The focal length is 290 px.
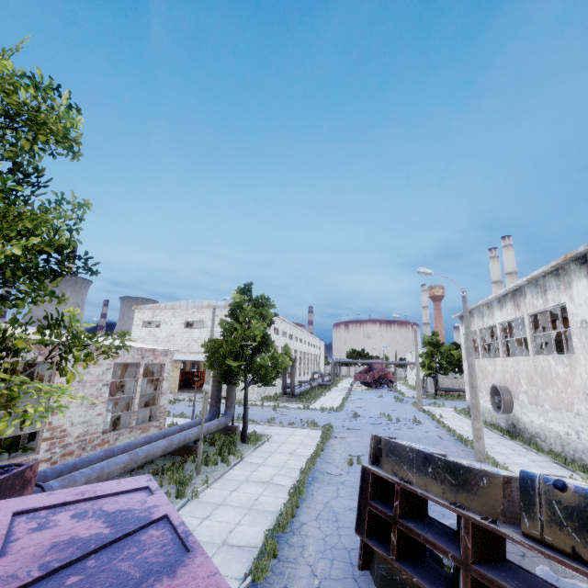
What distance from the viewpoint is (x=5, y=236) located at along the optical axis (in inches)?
202

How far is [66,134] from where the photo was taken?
5.52 metres

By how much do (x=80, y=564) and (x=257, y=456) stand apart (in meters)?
13.7

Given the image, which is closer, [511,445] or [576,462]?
[576,462]

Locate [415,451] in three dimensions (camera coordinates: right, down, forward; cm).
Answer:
(255, 330, 616)

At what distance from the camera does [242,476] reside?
468 inches

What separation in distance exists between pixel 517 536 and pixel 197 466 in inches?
432

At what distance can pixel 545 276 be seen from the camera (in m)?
16.6

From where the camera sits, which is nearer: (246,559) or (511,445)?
(246,559)

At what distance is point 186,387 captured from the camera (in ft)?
139

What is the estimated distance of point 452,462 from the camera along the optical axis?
215 inches

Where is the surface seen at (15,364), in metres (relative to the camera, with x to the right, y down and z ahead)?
(-4.71, 1.19, 4.96)

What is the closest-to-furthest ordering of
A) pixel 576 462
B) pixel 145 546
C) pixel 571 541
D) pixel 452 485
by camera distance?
pixel 145 546 → pixel 571 541 → pixel 452 485 → pixel 576 462

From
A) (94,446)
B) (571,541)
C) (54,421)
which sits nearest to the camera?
(571,541)

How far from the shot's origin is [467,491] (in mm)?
5094

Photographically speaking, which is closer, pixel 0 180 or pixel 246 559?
pixel 0 180

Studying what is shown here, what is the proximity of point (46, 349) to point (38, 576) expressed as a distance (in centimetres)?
1132

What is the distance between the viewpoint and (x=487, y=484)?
4984 mm

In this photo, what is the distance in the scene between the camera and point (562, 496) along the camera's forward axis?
402cm

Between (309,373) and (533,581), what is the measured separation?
6598cm

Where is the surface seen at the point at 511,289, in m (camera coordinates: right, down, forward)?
(14.89, -0.28, 20.14)

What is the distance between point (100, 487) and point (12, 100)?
20.4 ft

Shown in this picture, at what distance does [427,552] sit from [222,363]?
12137 mm
